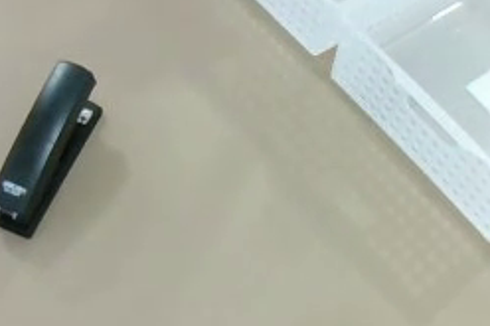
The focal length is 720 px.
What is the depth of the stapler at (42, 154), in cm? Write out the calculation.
Real span ≈ 12.0 cm
Edges: (3, 227), (87, 71)
Span in the image = sqrt((87 - 3)^2 + (227 - 71)^2) = 177 px
Depth = focal length * real span / span in the image = 720 * 12.0 / 177 = 48.8 cm
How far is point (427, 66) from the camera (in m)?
0.61
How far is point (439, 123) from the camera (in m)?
0.50
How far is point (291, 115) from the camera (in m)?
0.56
